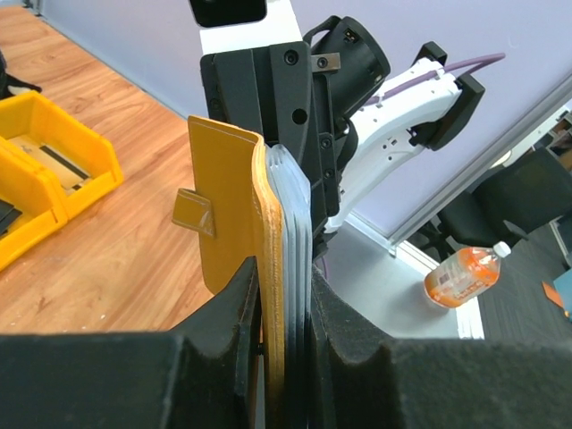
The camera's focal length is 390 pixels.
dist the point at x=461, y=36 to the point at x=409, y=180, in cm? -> Roughly 31.4 centimetres.
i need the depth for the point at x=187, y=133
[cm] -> Roughly 83.5 centimetres from the viewpoint.
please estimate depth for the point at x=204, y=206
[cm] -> Approximately 18.7 centimetres.
